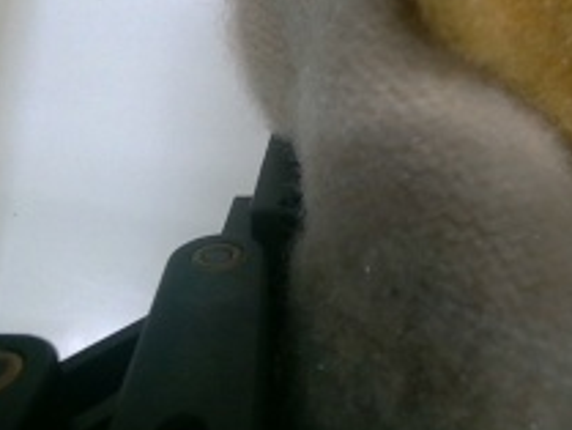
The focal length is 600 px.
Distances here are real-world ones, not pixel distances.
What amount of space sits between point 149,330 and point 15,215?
0.128m

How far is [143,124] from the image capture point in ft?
0.592

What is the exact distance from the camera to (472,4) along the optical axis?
5.5cm

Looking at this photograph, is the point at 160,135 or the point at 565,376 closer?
the point at 565,376

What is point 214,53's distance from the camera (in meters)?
0.180

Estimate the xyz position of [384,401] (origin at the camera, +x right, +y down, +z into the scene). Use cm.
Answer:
(1.0, 1.9, 6.2)

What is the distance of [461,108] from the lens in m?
0.056

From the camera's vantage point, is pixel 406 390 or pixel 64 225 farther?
pixel 64 225

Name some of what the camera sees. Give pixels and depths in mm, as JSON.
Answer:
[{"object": "white plush toy", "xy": [431, 258], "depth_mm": 58}]

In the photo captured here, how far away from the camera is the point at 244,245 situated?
0.085 metres

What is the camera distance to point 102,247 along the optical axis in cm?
18.3

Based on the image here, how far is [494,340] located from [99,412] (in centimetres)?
4.5

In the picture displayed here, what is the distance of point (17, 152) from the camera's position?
17.9 centimetres

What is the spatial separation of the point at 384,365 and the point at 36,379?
0.036m

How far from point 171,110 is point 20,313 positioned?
0.073 m

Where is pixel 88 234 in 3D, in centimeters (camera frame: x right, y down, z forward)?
(-5.7, 0.5, 18.2)

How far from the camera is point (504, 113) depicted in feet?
0.185
